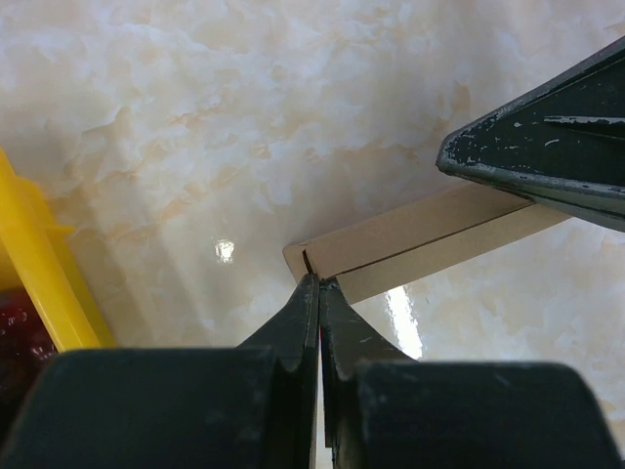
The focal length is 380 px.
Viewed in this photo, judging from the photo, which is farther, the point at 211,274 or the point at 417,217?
the point at 211,274

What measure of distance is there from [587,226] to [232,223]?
0.244m

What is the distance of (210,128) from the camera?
0.730ft

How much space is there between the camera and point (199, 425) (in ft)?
0.099

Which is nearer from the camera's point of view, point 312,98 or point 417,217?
point 417,217

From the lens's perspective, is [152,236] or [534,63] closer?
[152,236]

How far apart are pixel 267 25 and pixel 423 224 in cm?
16.2

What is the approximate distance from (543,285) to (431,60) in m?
0.170

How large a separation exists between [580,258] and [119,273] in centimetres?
30.2

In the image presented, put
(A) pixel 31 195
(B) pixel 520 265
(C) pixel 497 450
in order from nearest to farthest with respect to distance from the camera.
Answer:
(C) pixel 497 450 → (A) pixel 31 195 → (B) pixel 520 265

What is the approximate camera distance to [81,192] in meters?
0.211

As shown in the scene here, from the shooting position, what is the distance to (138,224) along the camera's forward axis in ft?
0.708

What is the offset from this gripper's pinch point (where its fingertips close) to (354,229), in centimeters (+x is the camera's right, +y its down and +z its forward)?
(1.3, -2.1, 0.1)

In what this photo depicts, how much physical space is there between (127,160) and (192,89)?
56mm

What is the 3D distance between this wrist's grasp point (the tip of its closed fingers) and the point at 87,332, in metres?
0.101

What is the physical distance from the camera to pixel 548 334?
26.2 cm

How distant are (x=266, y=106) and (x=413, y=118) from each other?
3.69 inches

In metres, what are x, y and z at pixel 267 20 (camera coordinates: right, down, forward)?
(-0.030, -0.129, 0.228)

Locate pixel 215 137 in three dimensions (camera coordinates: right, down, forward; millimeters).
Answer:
(-60, -57, 223)

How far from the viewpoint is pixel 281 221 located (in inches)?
9.04

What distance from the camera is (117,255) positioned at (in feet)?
0.702

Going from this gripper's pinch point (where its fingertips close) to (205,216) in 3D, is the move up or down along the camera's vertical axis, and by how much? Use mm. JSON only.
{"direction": "up", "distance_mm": 30}

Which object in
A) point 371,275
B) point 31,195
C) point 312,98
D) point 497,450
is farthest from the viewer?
point 312,98

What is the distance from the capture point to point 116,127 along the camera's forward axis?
21.4 cm

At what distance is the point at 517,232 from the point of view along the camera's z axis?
156 millimetres

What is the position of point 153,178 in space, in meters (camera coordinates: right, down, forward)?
(-0.094, -0.032, 0.217)

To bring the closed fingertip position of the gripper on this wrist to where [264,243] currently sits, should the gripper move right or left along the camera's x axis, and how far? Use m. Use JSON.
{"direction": "left", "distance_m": 0.033}
